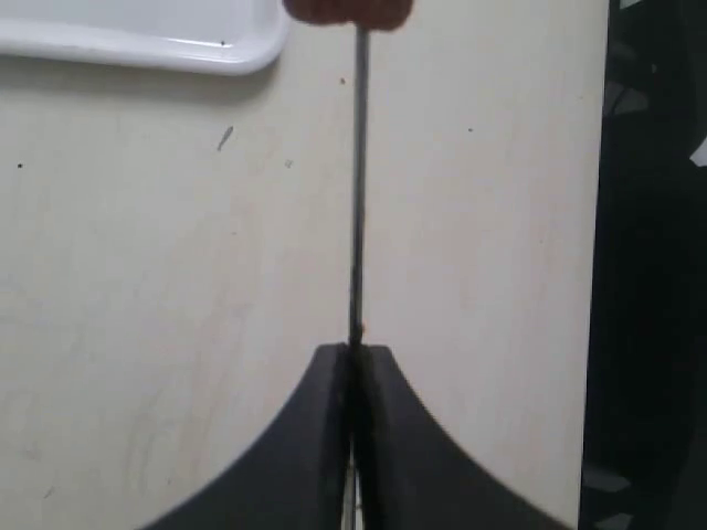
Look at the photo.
### Distance from the spot at (389, 442) to the spot at (86, 253) in inches?
I'd say 7.5 inches.

### The spot at (388, 448) and the spot at (409, 77): which one is nearer to the camera?
It looks like the spot at (388, 448) is nearer.

### From the spot at (623, 198), how far is the spot at (409, 77) in inches?
Best guess: 7.5 inches.

### I need to know which of the spot at (86, 253) and the spot at (623, 198) is farther from the camera.
The spot at (623, 198) is farther.

